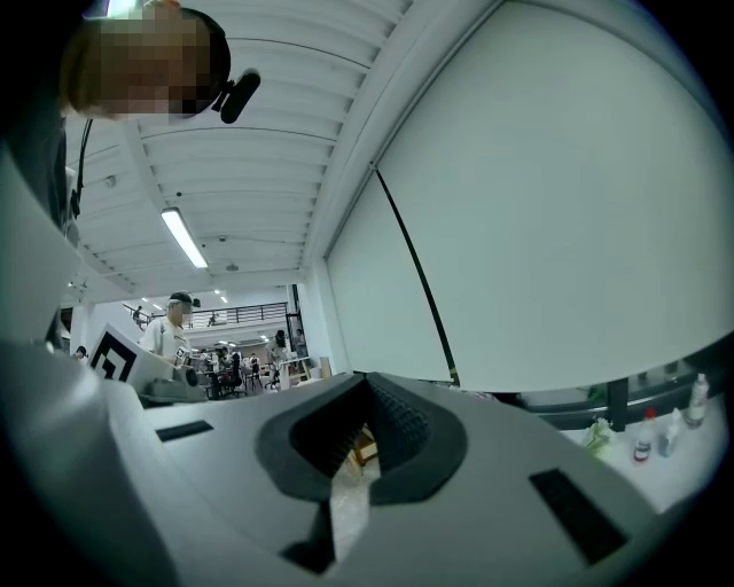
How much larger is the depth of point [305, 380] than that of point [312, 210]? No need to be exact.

1.0 m

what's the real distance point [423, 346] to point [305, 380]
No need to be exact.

3.1 m

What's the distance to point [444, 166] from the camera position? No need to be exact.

0.8 m

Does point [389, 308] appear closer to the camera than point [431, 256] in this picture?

no

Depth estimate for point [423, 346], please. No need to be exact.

1.2 m

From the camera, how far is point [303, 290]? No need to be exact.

3.9 m

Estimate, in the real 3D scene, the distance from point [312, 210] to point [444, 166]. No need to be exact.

1.9 m

